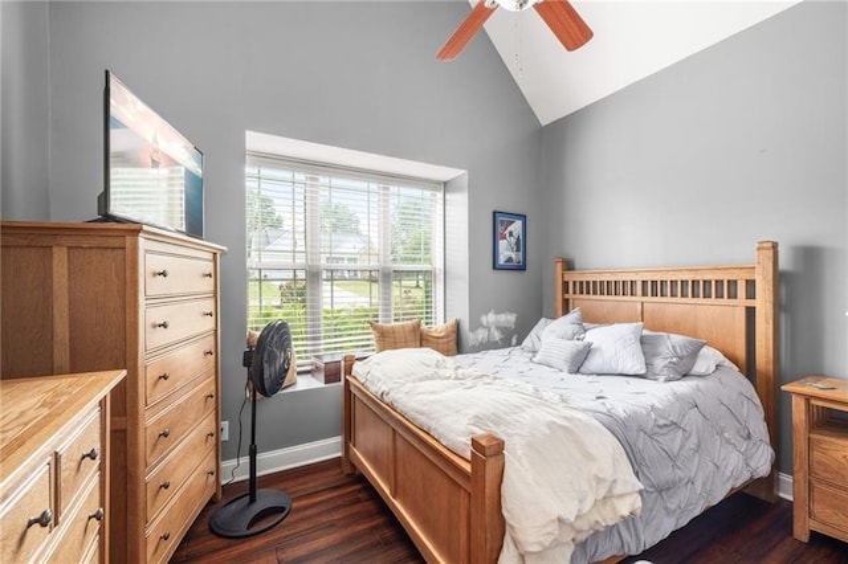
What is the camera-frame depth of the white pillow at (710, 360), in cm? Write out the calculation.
Opposite edges: (689, 374), (737, 367)
Actual span across the line of sight ≈ 29.1 cm
Span in pixels = √((737 - 689)² + (374 - 367)²) = 49 px
Focal length ≈ 370 px
Depth = focal length · actual span / span in pixels = 370 · 29.1 / 49 = 219.7 cm
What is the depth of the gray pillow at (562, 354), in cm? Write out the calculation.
Opposite edges: (533, 357), (587, 356)
Actual span across the line of sight ≈ 35.7 cm
Span in pixels = √((587 - 533)² + (357 - 356)²) = 54 px
Depth = focal length · actual span / span in pixels = 370 · 35.7 / 54 = 244.6 cm
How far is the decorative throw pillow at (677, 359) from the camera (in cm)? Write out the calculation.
Opposite edges: (640, 344), (705, 344)
Actual span across the line of sight ≈ 38.2 cm
Span in pixels = 705 - 640 = 65 px
Depth = focal length · actual span / span in pixels = 370 · 38.2 / 65 = 217.4 cm
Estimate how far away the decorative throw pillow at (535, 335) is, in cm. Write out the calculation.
Opposite edges: (544, 317), (526, 352)
Actual span across the line of sight ≈ 31.6 cm
Span in pixels = √((544 - 526)² + (352 - 317)²) = 39 px
Depth = focal length · actual span / span in pixels = 370 · 31.6 / 39 = 299.8 cm
